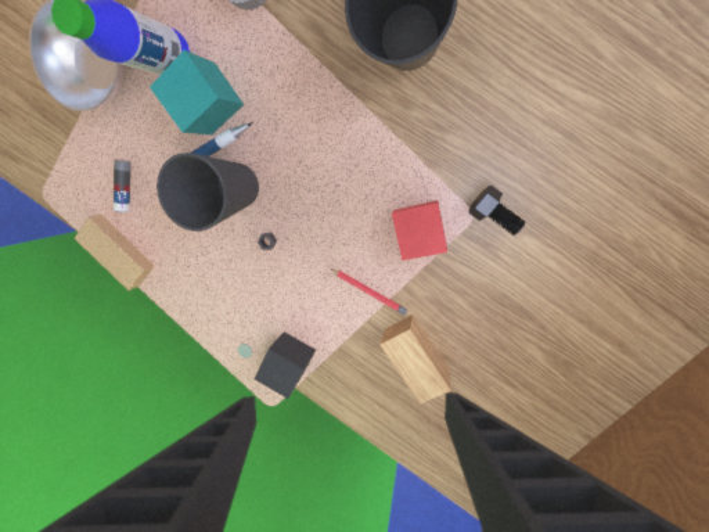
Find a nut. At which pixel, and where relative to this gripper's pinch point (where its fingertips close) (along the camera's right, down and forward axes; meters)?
(272,241), offset (-0.099, -0.087, 0.316)

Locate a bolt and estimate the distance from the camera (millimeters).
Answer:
(496, 211), 396 millimeters

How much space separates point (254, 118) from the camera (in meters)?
0.445

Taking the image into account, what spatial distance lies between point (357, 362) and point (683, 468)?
339 millimetres

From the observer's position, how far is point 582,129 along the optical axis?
38.1 centimetres

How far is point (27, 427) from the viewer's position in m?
0.600

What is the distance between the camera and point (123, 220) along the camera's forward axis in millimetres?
521

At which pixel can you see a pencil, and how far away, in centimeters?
(370, 291), 46.5 centimeters

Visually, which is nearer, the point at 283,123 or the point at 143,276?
the point at 283,123

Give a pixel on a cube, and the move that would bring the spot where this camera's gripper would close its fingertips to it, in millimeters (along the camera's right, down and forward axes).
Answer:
[284, 365], offset (-83, 63, 313)

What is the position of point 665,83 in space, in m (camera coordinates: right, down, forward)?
(0.287, -0.168, 0.357)

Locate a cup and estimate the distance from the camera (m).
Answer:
[399, 29], 0.387 m

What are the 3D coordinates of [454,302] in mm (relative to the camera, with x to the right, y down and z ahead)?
(119, 43, 457)

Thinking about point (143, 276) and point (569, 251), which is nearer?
point (569, 251)

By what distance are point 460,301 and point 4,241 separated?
2104 millimetres

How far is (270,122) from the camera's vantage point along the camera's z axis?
17.41 inches

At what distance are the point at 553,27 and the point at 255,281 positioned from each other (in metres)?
0.424

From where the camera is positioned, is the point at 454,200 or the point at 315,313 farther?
the point at 315,313

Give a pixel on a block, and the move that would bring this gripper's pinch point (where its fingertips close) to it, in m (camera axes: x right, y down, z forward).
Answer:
(420,230), offset (0.072, -0.095, 0.256)

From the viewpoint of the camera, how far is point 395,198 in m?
0.436

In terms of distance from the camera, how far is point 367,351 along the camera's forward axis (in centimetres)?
49.9

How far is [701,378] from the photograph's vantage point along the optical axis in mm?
394

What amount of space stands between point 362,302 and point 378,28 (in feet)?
0.972
